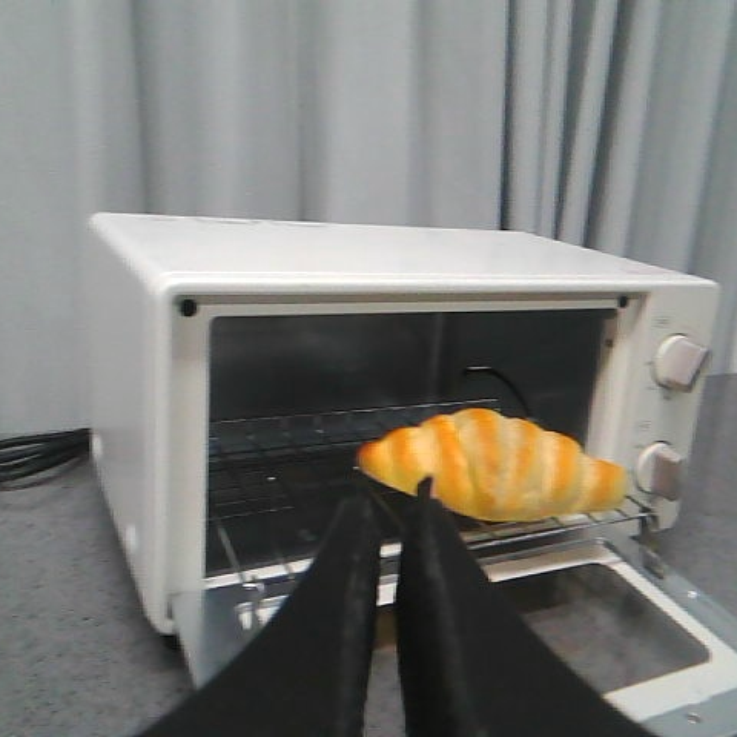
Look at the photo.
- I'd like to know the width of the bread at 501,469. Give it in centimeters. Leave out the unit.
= 6
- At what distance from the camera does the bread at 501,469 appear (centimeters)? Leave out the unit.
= 40
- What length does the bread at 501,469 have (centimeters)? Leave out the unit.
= 14
